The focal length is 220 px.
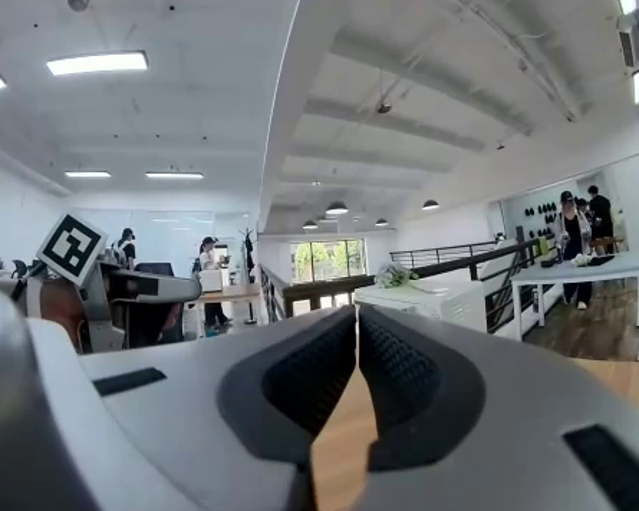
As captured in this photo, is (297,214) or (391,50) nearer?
(391,50)

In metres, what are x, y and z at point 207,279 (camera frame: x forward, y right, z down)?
(2.800, -1.454, 0.343)

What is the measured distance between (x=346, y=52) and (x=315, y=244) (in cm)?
557.1

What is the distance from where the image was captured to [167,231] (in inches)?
204.96

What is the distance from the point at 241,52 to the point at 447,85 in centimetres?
317.2

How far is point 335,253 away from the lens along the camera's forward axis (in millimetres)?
7017

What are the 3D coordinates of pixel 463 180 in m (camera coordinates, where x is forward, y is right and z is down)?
(5.249, 4.246, -2.109)

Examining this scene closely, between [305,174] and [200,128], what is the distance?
10.417 feet

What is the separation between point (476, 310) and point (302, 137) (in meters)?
4.824

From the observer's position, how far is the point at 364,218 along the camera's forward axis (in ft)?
23.043

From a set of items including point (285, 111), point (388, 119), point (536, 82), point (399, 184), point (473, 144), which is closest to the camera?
point (285, 111)

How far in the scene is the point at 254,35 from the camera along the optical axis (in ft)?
5.857

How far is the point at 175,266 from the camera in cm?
512.6

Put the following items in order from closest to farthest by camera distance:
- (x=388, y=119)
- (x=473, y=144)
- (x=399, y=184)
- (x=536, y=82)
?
(x=536, y=82) < (x=388, y=119) < (x=473, y=144) < (x=399, y=184)

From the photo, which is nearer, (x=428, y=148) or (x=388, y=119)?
(x=388, y=119)

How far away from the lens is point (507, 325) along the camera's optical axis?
6.621 ft

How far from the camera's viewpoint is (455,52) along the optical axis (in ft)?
5.595

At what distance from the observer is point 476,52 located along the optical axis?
1603mm

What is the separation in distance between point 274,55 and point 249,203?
14.458 feet

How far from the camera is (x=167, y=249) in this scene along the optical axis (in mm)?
5155

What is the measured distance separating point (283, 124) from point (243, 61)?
1.963 meters

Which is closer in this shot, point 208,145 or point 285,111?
point 285,111

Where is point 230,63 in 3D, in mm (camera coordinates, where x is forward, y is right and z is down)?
(2238, -1387, -2548)
